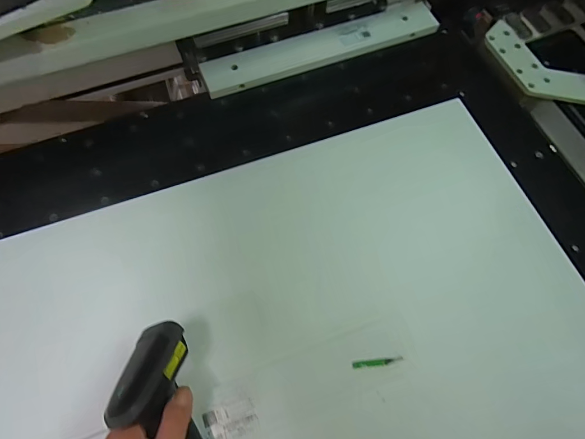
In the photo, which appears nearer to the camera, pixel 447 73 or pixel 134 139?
pixel 134 139

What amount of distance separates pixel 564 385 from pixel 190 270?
529 mm

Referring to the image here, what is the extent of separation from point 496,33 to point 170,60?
64.9 cm

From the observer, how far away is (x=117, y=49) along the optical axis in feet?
1.438

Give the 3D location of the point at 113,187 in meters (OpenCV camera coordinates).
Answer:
(-0.257, -0.046, 0.495)

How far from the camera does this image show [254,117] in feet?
1.805

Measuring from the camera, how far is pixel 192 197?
513mm

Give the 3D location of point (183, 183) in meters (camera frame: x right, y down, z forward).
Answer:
(-0.160, -0.052, 0.505)

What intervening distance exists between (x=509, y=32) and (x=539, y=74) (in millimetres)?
100

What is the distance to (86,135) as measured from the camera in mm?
521

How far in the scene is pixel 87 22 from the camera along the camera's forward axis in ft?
1.376

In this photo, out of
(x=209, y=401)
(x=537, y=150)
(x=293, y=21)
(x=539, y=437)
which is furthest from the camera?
(x=293, y=21)

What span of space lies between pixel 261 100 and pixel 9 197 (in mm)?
392

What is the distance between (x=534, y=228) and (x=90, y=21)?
641mm

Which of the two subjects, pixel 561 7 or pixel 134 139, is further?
pixel 561 7

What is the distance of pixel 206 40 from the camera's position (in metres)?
0.502

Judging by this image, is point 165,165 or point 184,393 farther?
point 165,165

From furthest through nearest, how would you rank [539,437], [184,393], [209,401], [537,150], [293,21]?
1. [293,21]
2. [537,150]
3. [539,437]
4. [209,401]
5. [184,393]

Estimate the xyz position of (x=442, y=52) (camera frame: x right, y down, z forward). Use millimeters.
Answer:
(262, -294, 633)

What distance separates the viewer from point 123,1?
1.457ft

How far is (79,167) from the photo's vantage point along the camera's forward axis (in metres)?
0.503

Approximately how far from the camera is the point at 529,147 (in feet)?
1.887

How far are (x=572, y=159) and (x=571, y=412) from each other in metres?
0.413
